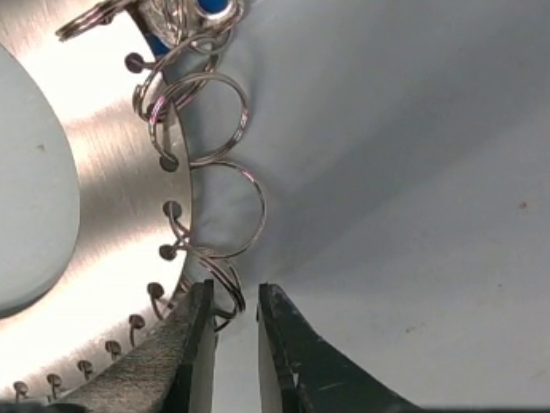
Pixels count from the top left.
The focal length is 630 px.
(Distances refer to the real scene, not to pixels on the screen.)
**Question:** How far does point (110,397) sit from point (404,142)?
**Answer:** 8.9 cm

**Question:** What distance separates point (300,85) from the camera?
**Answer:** 13.8 cm

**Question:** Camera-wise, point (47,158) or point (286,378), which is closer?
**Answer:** point (286,378)

